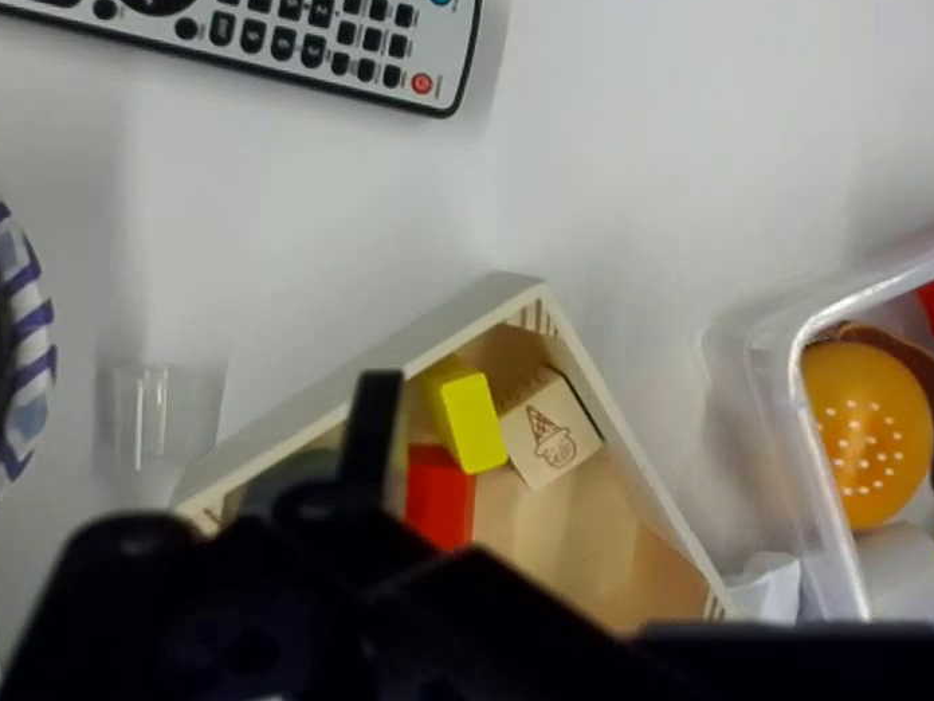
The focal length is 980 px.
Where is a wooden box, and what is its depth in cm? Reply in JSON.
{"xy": [481, 304], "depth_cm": 33.6}
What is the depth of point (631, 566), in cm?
38.1
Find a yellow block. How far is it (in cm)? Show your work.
Pixel: (471, 419)
Opposite edges: (442, 360), (488, 469)
Span in the image = √((488 - 442)² + (469 - 360)²) = 118 px
True span ≈ 3.8 cm
Distance from the camera = focal length × true span / span in the image = 980 × 3.8 / 118 = 31.6 cm
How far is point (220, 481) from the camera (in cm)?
29.4
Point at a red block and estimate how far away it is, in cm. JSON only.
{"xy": [438, 496], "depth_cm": 32.9}
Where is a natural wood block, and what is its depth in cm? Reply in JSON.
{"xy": [550, 430], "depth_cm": 34.2}
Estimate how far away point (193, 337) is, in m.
0.348
